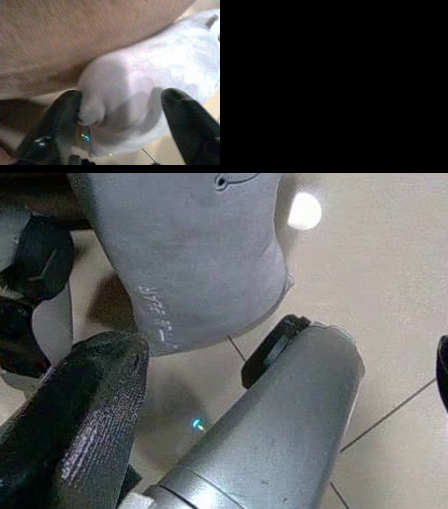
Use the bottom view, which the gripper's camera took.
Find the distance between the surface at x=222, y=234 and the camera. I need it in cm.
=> Around 49.7 cm.
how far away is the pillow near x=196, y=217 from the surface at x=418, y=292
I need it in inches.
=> 17.0 in or so.
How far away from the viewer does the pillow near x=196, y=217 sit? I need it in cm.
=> Roughly 47.1 cm from the viewpoint.
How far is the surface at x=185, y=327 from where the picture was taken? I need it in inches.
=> Depth: 26.1 in.
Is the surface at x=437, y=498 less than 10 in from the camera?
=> nope
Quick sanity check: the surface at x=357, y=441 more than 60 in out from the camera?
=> nope
